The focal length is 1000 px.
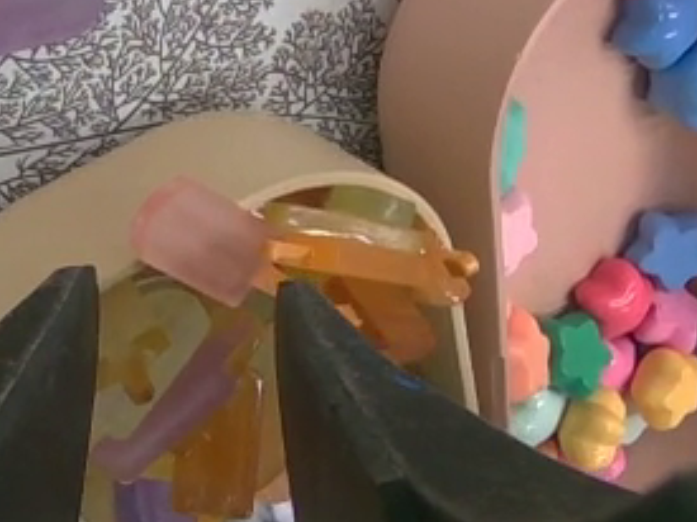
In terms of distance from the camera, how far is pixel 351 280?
18.6cm

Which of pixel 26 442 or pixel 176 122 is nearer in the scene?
pixel 26 442

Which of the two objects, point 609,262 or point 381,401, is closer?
point 381,401

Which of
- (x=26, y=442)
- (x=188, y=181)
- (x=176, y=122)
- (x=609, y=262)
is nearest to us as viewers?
(x=26, y=442)

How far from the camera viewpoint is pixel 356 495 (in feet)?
0.235

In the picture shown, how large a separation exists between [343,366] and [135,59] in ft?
0.331

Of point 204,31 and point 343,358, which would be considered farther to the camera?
point 204,31

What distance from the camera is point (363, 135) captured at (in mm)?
227

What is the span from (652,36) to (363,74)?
0.076 meters

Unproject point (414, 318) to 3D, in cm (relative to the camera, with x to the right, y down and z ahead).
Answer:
(1.2, 1.1, 20.2)

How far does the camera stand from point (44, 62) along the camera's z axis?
0.570 feet

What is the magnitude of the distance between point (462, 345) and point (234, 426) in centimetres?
5.3

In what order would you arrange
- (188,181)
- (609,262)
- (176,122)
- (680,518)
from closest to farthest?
(680,518) → (188,181) → (176,122) → (609,262)

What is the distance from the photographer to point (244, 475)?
17.7 cm

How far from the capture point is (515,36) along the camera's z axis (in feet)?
0.617

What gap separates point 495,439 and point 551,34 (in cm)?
16.8

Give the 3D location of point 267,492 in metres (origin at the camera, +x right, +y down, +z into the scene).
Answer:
(-0.015, 0.042, 0.184)

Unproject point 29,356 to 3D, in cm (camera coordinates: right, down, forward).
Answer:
(-3.4, 1.0, 10.4)

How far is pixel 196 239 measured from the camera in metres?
0.155

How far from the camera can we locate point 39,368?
0.332 ft

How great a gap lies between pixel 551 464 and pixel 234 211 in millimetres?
84

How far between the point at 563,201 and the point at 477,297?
0.222 ft

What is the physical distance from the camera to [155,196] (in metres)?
0.156
